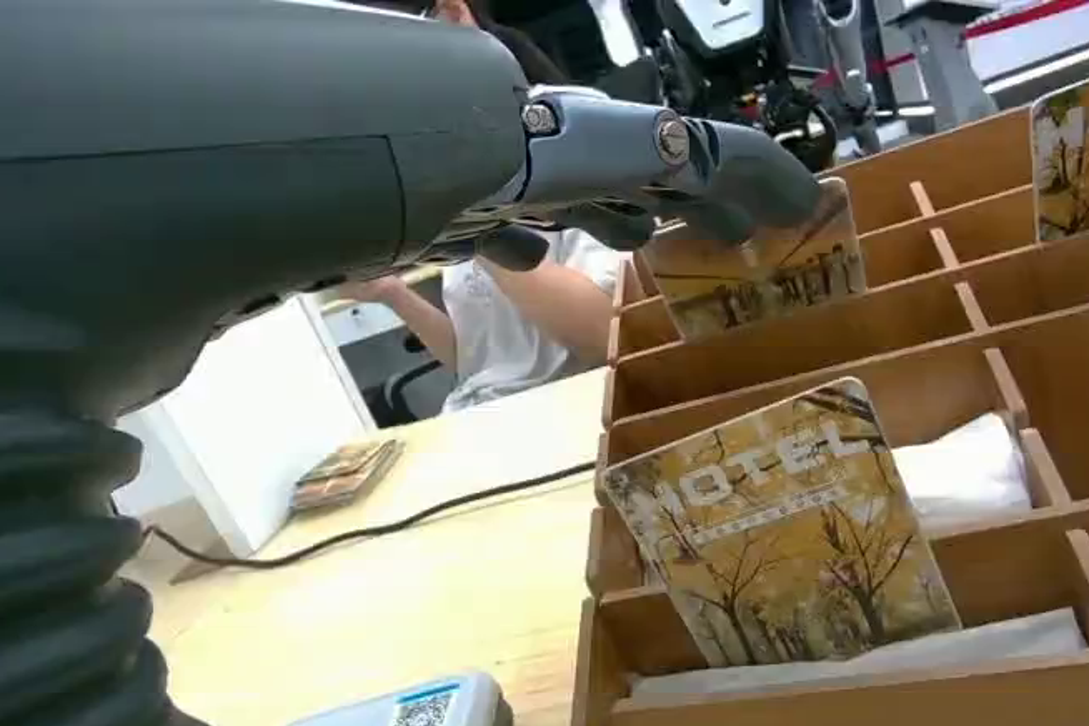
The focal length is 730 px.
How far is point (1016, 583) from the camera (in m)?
0.130
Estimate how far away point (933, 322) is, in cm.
17.8
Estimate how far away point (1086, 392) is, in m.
0.157
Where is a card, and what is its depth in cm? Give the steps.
Pixel: (763, 507)
Endpoints: (669, 590), (907, 500)
Size in pixels = √((907 - 669)² + (590 - 500)²) = 254 px
Physical size ≈ 4.8 cm
Distance from the camera = focal length · physical size / size in pixels = 730 · 4.8 / 254 = 13.8 cm
